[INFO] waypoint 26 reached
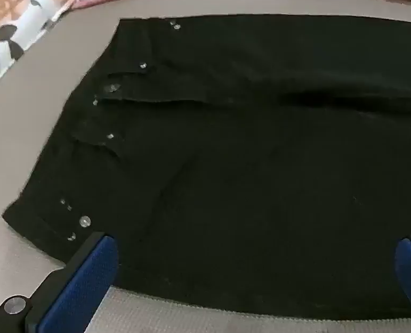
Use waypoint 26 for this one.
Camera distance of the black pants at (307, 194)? 0.256 metres.
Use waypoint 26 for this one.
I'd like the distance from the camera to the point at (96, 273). 0.101 metres.
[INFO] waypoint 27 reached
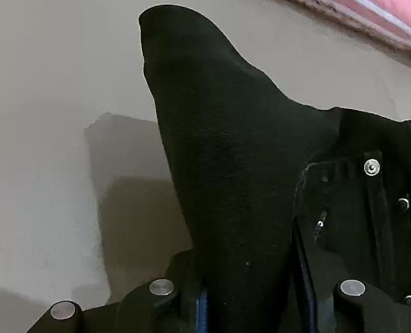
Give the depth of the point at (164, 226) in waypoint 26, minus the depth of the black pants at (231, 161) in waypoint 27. 0.156 metres.
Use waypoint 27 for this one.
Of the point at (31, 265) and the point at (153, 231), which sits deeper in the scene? The point at (153, 231).
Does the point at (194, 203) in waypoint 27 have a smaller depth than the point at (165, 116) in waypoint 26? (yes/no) Yes.
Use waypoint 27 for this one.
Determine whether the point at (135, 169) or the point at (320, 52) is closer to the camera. The point at (135, 169).
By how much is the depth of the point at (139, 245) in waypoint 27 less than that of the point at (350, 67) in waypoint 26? 0.154 metres.
